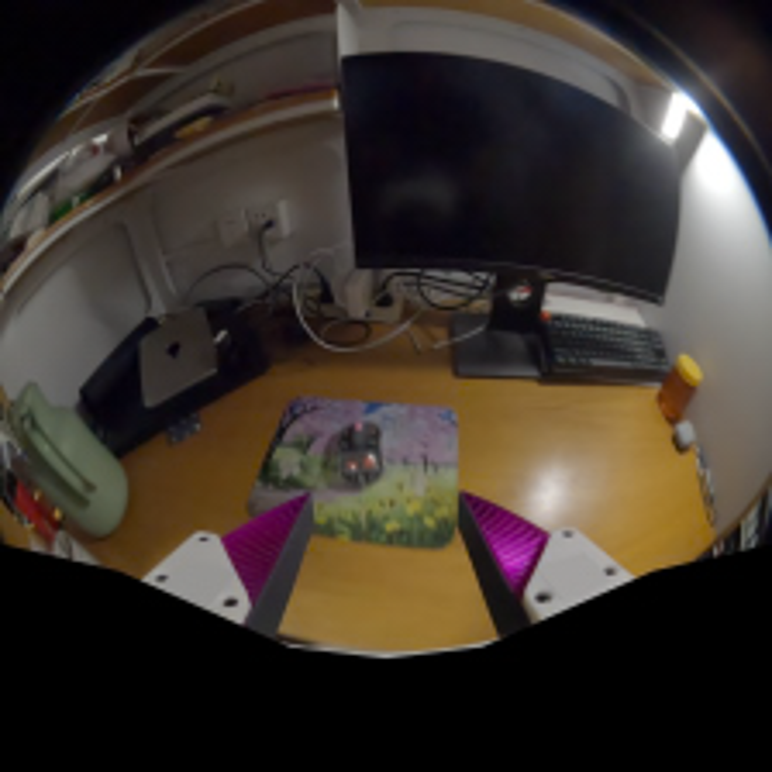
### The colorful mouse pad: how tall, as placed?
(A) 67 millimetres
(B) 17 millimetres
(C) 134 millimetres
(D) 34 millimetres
D

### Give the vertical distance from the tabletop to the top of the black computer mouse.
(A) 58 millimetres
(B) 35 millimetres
B

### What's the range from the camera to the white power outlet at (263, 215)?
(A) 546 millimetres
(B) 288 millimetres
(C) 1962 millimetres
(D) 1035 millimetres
A

